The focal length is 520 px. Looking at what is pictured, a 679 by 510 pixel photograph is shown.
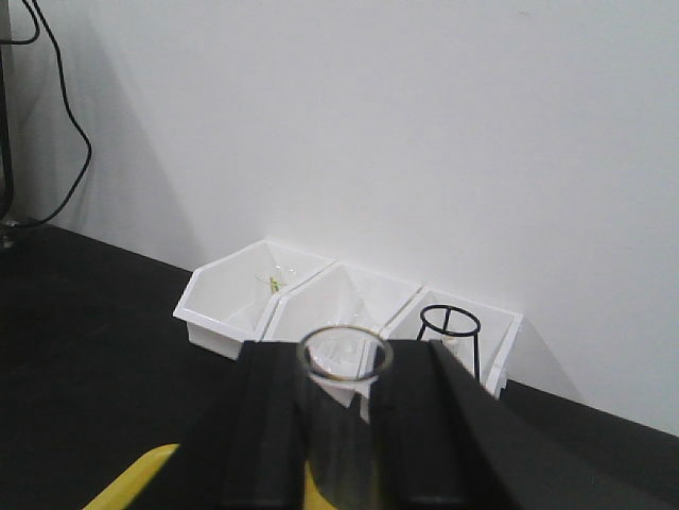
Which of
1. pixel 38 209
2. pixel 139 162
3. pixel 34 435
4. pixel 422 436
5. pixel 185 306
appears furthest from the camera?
pixel 38 209

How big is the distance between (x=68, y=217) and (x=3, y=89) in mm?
317

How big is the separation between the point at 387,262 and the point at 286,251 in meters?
0.19

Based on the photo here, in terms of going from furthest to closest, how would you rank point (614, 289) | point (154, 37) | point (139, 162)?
1. point (139, 162)
2. point (154, 37)
3. point (614, 289)

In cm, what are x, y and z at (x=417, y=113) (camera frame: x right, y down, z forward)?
(11.7, -19.4, 79.4)

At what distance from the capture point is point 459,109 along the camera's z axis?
2.511 feet

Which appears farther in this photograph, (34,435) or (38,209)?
(38,209)

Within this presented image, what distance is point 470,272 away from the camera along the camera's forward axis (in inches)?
32.24

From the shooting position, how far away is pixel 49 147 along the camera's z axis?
1190 millimetres

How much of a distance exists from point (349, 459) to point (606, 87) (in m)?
0.71

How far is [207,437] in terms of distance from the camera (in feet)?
0.28

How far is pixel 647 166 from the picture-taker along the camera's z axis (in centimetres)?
67.9

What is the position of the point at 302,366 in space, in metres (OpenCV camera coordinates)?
(-0.007, 0.024, 0.103)

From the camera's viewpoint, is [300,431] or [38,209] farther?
[38,209]

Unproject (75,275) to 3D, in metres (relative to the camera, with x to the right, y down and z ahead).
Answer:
(-0.512, 0.066, 1.022)

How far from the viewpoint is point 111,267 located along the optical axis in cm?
107.4

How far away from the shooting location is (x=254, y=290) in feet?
3.12

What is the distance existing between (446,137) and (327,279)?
29.6 cm

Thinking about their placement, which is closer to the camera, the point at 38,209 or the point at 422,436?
the point at 422,436

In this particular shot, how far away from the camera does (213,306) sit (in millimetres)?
863

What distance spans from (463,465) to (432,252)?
2.520ft

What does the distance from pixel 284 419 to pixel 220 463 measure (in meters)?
0.02

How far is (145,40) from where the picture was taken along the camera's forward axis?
3.258ft
